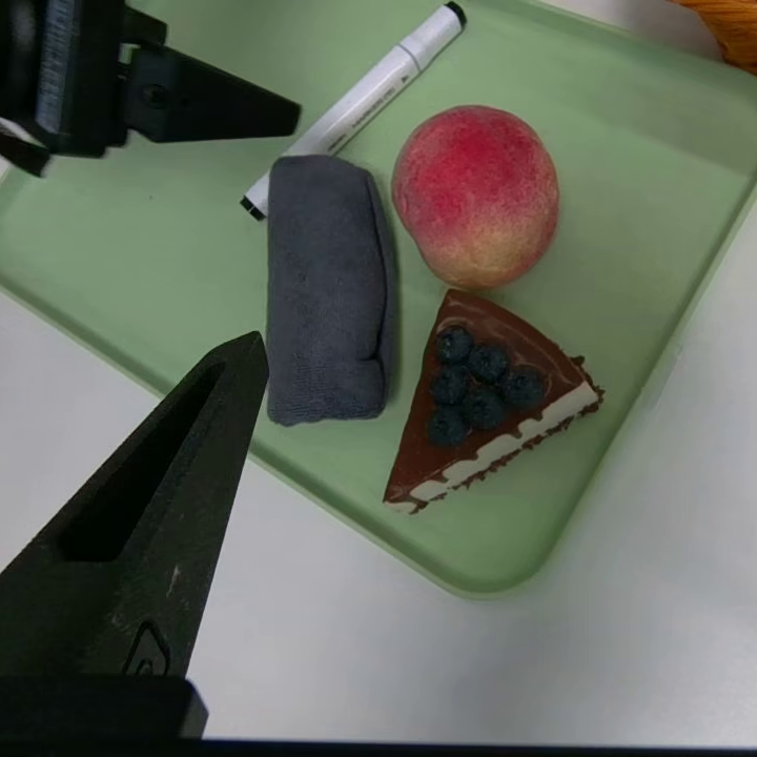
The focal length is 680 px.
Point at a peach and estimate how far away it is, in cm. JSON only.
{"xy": [476, 180], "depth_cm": 26.1}
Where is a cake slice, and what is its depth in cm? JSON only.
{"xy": [505, 390], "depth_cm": 25.9}
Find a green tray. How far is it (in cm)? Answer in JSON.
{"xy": [117, 243], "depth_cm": 37.7}
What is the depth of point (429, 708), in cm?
28.4
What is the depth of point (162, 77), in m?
0.207
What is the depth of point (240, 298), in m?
0.351
